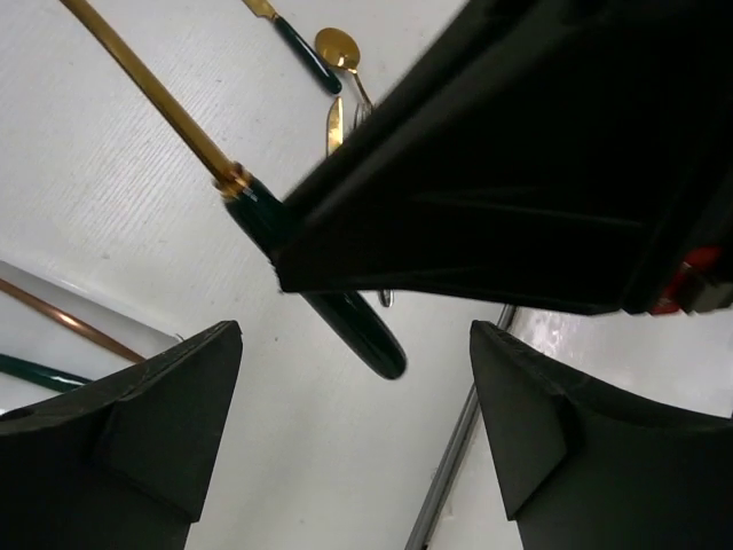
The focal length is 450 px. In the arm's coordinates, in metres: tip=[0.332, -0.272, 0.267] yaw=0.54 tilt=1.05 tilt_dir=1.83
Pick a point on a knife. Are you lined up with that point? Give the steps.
Knife: at (329, 85)
Going straight down, the gripper lands at: (352, 330)
Offset right in the image ≈ 0.078 m, ignoring height (the point only appears left of the landing spot because of the viewpoint)
Offset up in the image ≈ 0.223 m
Image right, in the arm's axes = (cos(yaw), sin(yaw)) = (cos(0.54), sin(0.54)) = (0.858, 0.514)
Image up, in the arm's axes = (-sin(yaw), cos(yaw)) = (-0.514, 0.858)
Move = offset right × image right + offset up × image up = 0.078 × (0.858, 0.514) + 0.223 × (-0.514, 0.858) = (-0.048, 0.231) m
Goal = tip + move = (0.332, -0.272) + (-0.048, 0.231) = (0.284, -0.041) m
Distance to move = √((-0.048)² + 0.231²) = 0.236 m
Lined up (within 0.02 m)? 0.236 ≥ 0.02, so no
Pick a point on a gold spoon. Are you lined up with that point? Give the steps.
Gold spoon: at (337, 46)
Going straight down, the gripper lands at: (352, 330)
Offset right in the image ≈ 0.087 m, ignoring height (the point only appears left of the landing spot because of the viewpoint)
Offset up in the image ≈ 0.265 m
Image right, in the arm's axes = (cos(yaw), sin(yaw)) = (cos(0.54), sin(0.54)) = (0.858, 0.514)
Image up, in the arm's axes = (-sin(yaw), cos(yaw)) = (-0.514, 0.858)
Move = offset right × image right + offset up × image up = 0.087 × (0.858, 0.514) + 0.265 × (-0.514, 0.858) = (-0.062, 0.272) m
Goal = tip + move = (0.332, -0.272) + (-0.062, 0.272) = (0.270, 0.000) m
Distance to move = √((-0.062)² + 0.272²) = 0.279 m
Lined up (within 0.02 m)? 0.279 ≥ 0.02, so no
